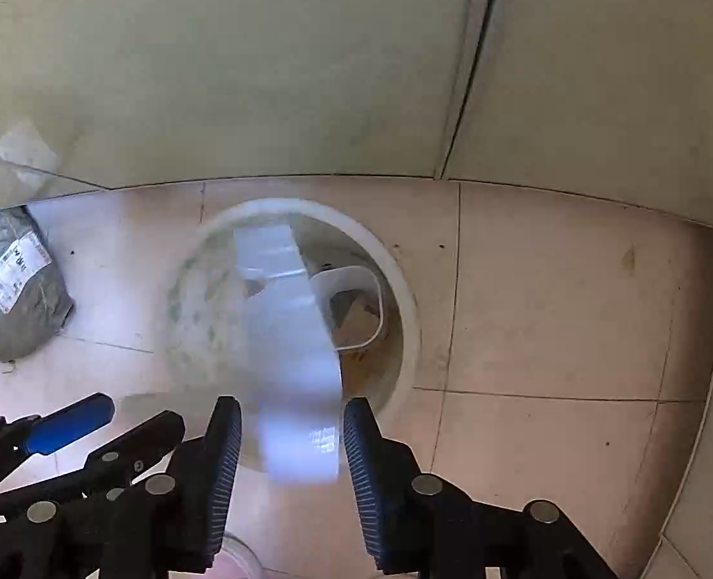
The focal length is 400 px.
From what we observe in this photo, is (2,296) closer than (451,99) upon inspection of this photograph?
No

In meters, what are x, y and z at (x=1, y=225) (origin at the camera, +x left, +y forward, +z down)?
(0.473, 0.371, -0.099)

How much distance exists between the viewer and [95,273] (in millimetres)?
401

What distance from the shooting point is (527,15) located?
0.084 metres

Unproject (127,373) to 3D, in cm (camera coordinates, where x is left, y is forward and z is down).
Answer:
(26.6, 40.0, 9.8)

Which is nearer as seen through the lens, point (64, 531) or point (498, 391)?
point (64, 531)

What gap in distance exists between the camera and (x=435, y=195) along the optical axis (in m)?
0.333

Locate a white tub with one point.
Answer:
(351,300)

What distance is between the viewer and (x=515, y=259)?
0.328 m

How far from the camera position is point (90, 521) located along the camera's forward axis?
0.053 m

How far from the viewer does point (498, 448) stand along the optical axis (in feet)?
1.120

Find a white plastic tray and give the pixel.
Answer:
[293,364]

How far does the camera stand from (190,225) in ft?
1.243

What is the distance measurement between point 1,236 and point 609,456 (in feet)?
2.583

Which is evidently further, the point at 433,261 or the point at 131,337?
the point at 131,337

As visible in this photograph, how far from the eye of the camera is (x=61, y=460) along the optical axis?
1.434 feet

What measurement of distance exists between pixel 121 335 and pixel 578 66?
475 millimetres

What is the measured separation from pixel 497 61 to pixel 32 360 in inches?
24.30

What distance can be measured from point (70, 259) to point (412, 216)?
1.357ft
